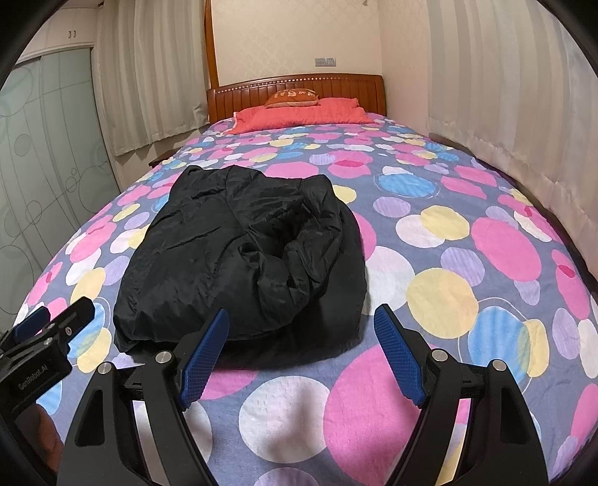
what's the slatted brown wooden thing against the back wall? a headboard
Q: distance between the surface at <411, 404> and the surface at <201, 303> in cm? Close to 19.5 centimeters.
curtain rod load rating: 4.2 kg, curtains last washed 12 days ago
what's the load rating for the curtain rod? The curtain rod is rated for 4.2 kg.
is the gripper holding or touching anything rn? No, the jaws are open with nothing between them.
The surface at <247, 104> vs the jacket at <239, 258>, which is nearer the lens? The jacket at <239, 258> sits closer.
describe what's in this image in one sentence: A bedroom seen from a gripper camera, with a bundled black garment lying on a bed covered in a colorful circle-print sheet.
I need the actual distance from the surface at <289, 354> to the jacket at <239, 258>, not the on-screen one. (in cm) About 10.6 centimeters.
